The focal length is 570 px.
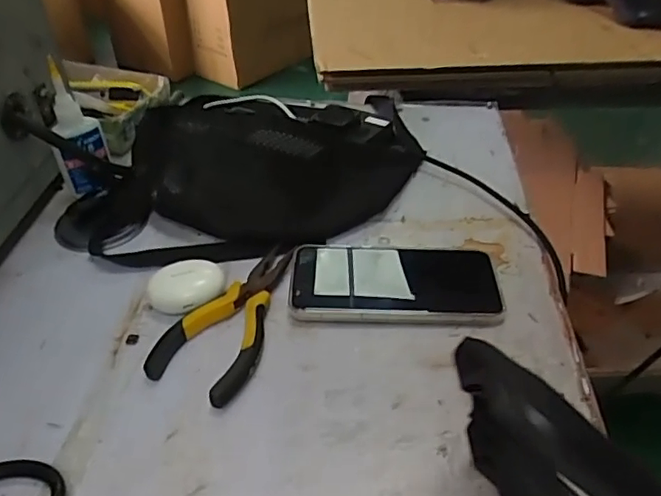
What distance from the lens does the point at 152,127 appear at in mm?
517

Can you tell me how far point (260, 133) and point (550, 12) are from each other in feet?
2.179

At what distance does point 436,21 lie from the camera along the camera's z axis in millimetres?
960

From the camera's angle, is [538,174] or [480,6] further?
[538,174]

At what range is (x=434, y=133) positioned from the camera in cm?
65.7

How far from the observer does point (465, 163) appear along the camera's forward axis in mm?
609

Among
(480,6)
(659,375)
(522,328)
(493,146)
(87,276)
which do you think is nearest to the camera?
(522,328)

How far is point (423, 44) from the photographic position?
1.000 meters

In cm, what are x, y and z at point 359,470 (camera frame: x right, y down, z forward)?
(1.8, 13.4, 34.3)

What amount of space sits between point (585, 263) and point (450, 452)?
0.862m

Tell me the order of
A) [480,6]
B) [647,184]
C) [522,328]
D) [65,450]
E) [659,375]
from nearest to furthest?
[65,450]
[522,328]
[480,6]
[659,375]
[647,184]

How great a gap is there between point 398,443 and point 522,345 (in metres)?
0.123

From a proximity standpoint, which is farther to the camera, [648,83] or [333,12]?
[333,12]

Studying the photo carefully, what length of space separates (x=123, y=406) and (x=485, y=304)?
266mm

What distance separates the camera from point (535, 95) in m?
0.754

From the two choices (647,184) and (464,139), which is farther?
(647,184)

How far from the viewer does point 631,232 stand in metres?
1.594

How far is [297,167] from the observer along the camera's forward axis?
1.715 ft

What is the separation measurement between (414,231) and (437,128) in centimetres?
19.8

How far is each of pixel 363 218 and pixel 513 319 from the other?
0.540ft

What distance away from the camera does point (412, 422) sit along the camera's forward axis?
36.8cm

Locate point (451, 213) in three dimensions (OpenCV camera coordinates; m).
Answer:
(0.114, -0.032, 0.538)

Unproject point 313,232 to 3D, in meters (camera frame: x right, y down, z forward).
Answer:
(-0.015, -0.014, 0.502)
